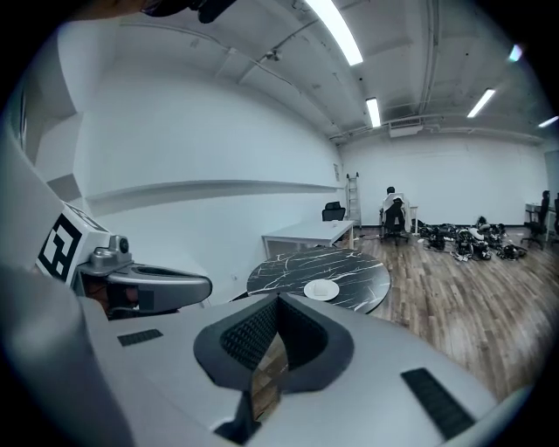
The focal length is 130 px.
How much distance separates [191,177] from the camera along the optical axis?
105.8 cm

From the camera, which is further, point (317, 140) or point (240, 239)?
point (317, 140)

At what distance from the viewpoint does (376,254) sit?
2118mm

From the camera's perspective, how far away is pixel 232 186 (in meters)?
1.503

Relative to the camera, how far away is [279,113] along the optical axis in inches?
76.76

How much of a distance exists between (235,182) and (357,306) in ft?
5.227

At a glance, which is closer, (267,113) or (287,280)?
(287,280)

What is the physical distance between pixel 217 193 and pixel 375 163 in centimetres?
453.9

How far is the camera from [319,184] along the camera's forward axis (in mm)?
2845

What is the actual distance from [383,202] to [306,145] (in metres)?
2.031

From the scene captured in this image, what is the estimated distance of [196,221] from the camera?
120.2 cm

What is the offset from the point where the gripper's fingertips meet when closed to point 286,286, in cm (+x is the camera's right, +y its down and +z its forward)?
(3.7, 24.8, 51.0)

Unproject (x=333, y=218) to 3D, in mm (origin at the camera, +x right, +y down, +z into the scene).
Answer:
(1077, -147, 2560)

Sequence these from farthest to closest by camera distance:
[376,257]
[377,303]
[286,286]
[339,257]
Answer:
[376,257]
[339,257]
[286,286]
[377,303]

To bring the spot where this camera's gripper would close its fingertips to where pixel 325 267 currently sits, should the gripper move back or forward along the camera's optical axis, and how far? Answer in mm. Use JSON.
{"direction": "forward", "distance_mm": 632}

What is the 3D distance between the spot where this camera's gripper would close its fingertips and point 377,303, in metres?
0.517

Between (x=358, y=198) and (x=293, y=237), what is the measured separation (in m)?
3.691

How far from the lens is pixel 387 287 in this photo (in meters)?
0.441

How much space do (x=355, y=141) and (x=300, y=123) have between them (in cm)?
252.7

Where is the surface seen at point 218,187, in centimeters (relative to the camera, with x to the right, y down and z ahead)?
(-68.8, -43.6, 137.5)

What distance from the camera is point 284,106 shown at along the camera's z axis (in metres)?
2.064

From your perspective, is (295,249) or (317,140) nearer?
(295,249)

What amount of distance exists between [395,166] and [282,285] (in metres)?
4.666

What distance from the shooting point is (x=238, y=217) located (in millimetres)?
1550

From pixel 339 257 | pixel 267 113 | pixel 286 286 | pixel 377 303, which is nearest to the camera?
pixel 377 303

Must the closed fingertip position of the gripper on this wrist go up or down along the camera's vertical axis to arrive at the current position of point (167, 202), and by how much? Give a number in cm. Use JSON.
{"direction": "up", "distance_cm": 27.4}

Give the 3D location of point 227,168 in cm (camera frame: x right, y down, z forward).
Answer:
(-57.5, -63.5, 132.2)
